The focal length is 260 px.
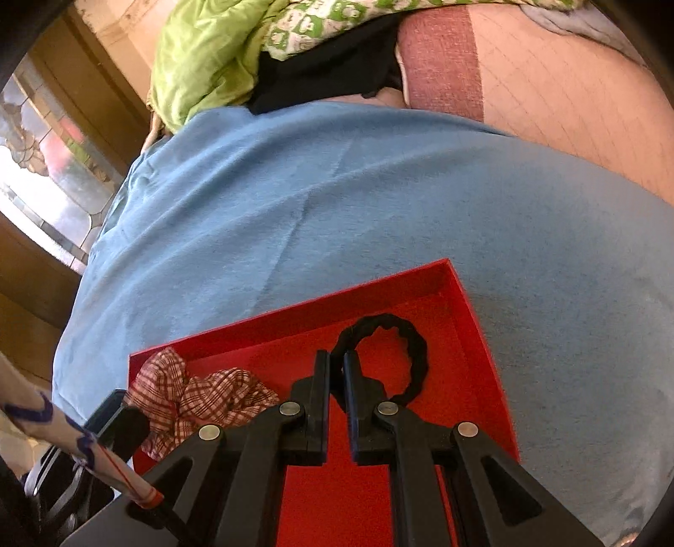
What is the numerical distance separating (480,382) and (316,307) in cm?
9.9

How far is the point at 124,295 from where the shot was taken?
0.729ft

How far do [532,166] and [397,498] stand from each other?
293mm

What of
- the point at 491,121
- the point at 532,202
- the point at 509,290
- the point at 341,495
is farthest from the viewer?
the point at 491,121

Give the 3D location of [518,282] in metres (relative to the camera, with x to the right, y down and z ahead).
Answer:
(0.127, -0.005, 0.143)

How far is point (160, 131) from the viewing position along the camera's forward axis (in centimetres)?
41.8

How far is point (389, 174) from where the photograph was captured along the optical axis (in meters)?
0.211

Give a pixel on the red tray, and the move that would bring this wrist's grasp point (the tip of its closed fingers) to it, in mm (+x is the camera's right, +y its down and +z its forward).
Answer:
(472, 320), offset (67, -22, -18)

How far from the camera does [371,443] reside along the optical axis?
6.6cm

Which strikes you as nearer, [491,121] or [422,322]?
[422,322]

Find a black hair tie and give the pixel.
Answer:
(406, 334)

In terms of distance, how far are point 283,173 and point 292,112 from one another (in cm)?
11.4

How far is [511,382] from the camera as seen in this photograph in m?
0.119

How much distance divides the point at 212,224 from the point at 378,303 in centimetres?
18.4

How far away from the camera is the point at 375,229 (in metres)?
0.191

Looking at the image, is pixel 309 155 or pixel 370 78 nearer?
pixel 309 155

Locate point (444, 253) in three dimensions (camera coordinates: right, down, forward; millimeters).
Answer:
(78, -25, 168)

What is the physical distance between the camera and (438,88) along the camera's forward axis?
0.767 ft

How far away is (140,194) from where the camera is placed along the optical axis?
342 millimetres
